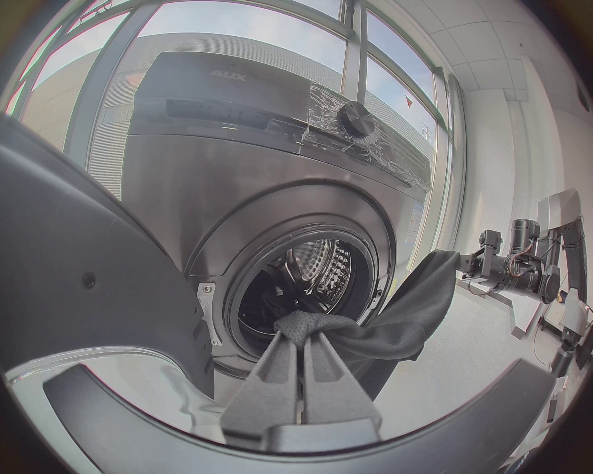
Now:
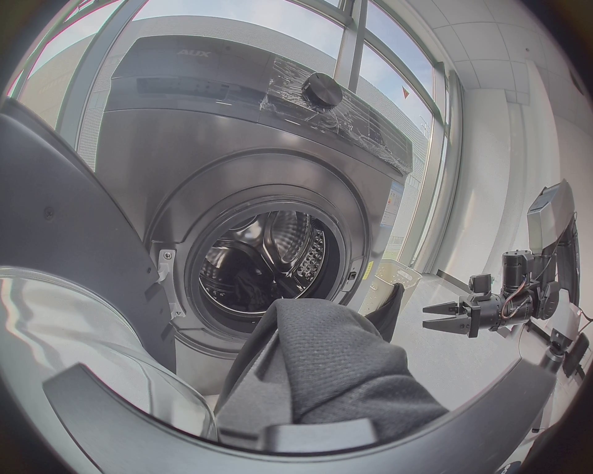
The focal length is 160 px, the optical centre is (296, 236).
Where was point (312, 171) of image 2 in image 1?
[347, 199]
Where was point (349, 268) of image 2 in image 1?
[376, 287]
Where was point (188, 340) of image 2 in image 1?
[223, 366]
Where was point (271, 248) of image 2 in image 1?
[292, 267]
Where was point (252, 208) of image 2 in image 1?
[294, 239]
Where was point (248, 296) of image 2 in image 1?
[275, 317]
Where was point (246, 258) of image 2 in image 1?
[269, 278]
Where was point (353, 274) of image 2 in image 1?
[379, 292]
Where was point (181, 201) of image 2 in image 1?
[222, 235]
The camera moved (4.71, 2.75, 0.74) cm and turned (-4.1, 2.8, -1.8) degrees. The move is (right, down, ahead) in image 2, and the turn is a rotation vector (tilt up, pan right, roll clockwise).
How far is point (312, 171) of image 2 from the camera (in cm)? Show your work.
In image 1: (347, 199)
Lens distortion: small
With the camera's turn undone = (347, 199) rotated by (4.1, -2.8, 1.8) degrees = (341, 189)
Disparity in x = 341 - 312 = 29 px
Pixels from centre = 341 - 296 = 45 px
Depth = (focal length · move right - pixels from centre · move ahead) / disparity = (160 · 4.71 - 45 · 0.74) / 29 = (753.6 - 33.3) / 29 = 720.3 / 29 = 24.8 cm
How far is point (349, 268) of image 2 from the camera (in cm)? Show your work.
In image 1: (376, 287)
Lens distortion: too large to triangulate
Depth ≈ 37.1 cm
